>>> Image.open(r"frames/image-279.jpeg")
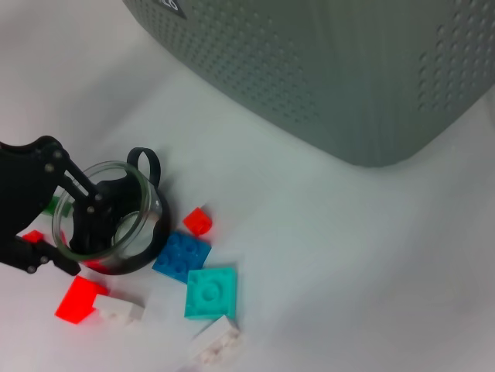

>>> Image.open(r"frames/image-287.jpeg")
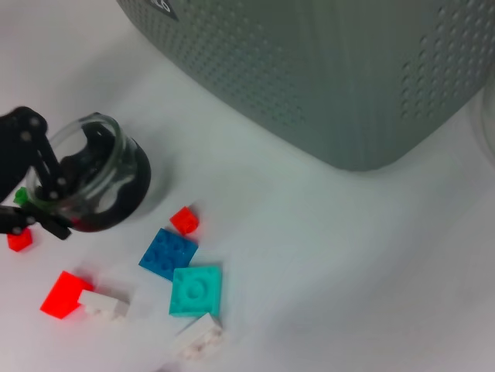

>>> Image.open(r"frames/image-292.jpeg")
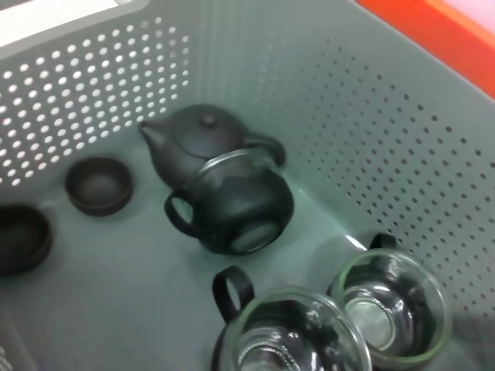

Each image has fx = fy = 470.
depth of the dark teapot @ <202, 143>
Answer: about 33.4 centimeters
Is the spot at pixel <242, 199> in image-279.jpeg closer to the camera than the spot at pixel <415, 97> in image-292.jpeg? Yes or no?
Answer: no
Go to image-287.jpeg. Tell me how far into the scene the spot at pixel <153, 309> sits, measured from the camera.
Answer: about 32.8 centimeters
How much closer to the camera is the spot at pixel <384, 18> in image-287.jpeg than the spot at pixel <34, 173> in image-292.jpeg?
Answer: 12.3 centimeters
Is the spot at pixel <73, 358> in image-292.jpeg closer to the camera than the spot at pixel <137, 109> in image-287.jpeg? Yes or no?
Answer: yes
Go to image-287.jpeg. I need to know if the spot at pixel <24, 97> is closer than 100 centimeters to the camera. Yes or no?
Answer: yes
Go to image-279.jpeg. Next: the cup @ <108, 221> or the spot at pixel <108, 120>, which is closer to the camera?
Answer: the cup @ <108, 221>
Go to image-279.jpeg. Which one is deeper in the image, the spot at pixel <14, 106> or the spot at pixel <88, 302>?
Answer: the spot at pixel <14, 106>
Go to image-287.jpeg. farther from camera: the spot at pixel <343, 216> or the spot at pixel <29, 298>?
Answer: the spot at pixel <29, 298>
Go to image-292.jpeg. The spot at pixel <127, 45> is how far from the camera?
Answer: about 30.4 centimeters
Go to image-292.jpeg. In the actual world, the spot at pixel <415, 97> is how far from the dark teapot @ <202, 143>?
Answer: about 14.6 centimeters
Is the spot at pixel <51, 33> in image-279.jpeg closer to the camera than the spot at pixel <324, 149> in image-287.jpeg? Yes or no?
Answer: no
